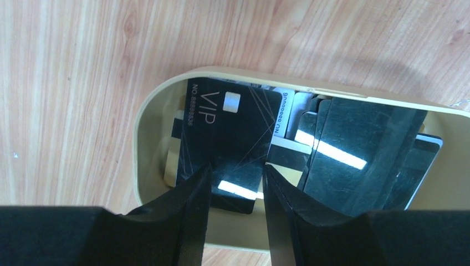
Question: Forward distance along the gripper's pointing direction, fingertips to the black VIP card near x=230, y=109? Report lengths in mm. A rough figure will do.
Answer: 14 mm

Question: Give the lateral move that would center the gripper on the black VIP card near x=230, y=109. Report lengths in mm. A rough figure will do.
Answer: left 4 mm

